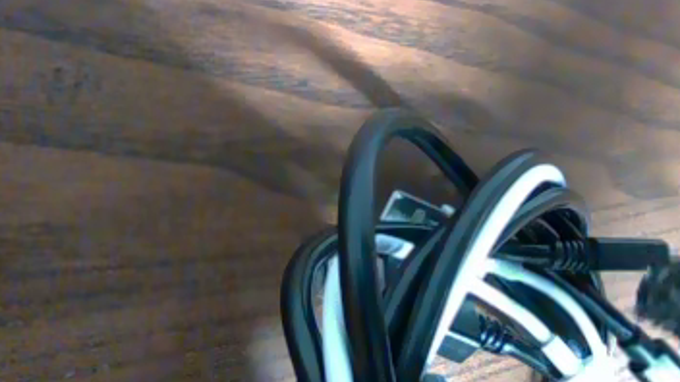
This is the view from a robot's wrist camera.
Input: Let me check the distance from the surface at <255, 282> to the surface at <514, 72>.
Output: around 79 millimetres
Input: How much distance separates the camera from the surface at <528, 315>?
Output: around 129 millimetres
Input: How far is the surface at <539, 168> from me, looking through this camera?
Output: around 109 millimetres
